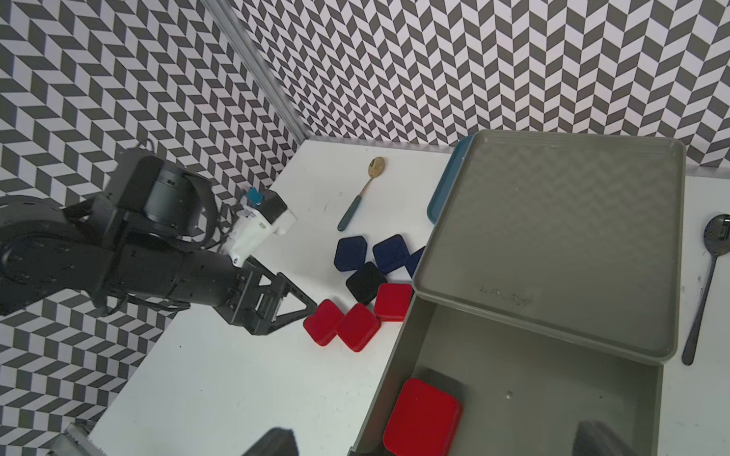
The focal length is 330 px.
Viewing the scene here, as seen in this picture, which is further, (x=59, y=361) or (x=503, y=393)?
(x=59, y=361)

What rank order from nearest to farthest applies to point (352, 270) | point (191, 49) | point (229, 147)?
point (352, 270)
point (191, 49)
point (229, 147)

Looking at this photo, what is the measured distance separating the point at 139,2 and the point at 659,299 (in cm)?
80.3

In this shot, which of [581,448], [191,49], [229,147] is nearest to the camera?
[581,448]

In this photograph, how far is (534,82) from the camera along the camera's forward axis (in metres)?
0.469

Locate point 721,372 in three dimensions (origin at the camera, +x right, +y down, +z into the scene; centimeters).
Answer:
(40.5, 15.3, 30.7)

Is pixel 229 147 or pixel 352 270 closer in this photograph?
pixel 352 270

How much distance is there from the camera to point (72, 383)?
62.5cm

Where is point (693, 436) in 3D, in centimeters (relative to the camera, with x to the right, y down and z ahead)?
(35.0, 20.8, 29.0)

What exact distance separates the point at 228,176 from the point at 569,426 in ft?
2.471

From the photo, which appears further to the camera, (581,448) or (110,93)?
(110,93)

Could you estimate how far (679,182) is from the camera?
0.793ft

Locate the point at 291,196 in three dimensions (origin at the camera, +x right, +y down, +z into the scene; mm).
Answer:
(-154, -63, 773)

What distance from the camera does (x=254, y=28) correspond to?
70.1cm

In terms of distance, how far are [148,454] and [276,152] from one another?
602 millimetres

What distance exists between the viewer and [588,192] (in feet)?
0.879

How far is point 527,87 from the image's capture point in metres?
0.480

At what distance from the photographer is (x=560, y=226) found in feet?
0.861

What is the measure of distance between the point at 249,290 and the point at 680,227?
0.423 meters

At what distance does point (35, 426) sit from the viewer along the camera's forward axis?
59.8cm

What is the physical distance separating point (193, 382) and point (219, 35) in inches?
23.98

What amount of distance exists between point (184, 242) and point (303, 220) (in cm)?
34.4

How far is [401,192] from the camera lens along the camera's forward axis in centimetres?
65.4
